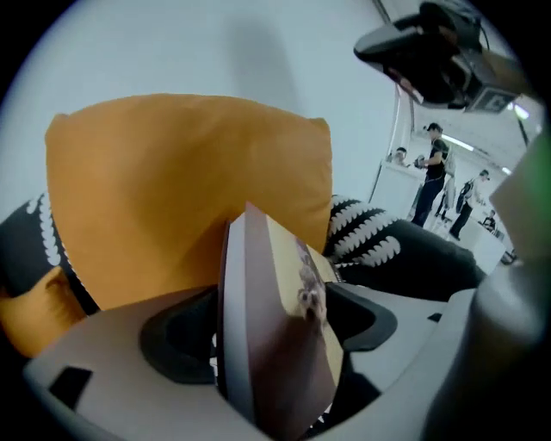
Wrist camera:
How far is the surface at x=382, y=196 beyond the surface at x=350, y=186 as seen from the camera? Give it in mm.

Depth-wise, the surface at x=382, y=196 exceeds the surface at x=350, y=186 by 223 millimetres.

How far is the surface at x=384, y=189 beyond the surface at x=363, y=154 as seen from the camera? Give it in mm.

Depth-wise, the surface at x=384, y=189 exceeds the surface at x=363, y=154 by 315 millimetres.

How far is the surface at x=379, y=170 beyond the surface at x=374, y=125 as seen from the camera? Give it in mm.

Depth-wise, the surface at x=379, y=170 exceeds the surface at x=374, y=125 by 399 millimetres.

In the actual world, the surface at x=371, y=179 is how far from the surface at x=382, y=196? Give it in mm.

The Euclidean distance from the surface at x=371, y=179 to the surface at x=382, y=196 measures 287 millimetres.

